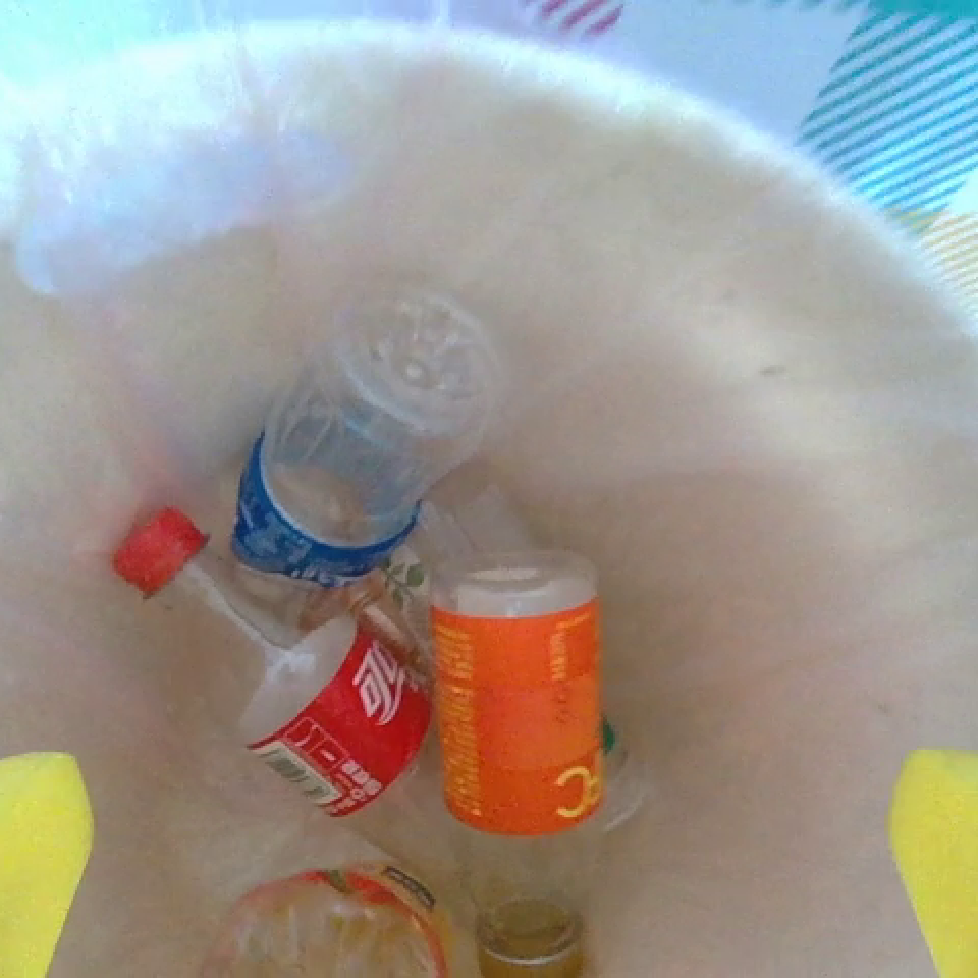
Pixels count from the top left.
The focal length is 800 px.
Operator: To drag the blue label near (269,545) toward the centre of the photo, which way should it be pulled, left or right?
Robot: right
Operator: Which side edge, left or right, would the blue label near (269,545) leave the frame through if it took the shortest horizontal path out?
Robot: left
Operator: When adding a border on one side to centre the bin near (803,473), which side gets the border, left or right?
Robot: right
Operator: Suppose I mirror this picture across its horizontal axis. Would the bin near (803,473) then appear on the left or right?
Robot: right
